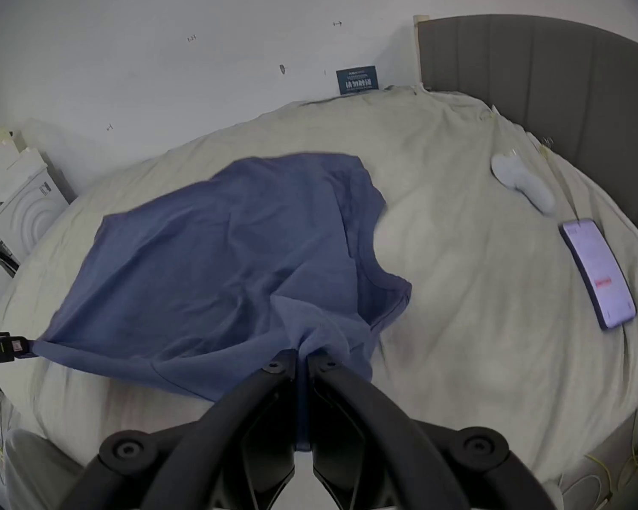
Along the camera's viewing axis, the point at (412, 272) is two hundred forty-four millimetres out.
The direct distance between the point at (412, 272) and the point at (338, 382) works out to one hundred ninety-three millimetres.
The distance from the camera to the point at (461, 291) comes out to two hundred sixteen millimetres.
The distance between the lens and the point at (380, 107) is six hundred three millimetres.
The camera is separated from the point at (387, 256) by two hundred sixty-four millimetres.
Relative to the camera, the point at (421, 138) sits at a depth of four hundred fourteen millimetres.
